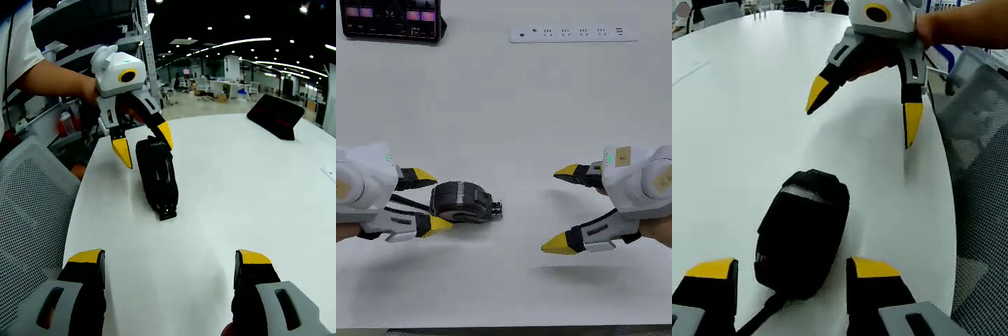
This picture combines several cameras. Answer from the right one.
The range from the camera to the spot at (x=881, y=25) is 18cm.
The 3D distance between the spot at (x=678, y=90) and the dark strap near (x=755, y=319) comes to 45cm.
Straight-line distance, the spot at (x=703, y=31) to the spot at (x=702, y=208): 117cm.
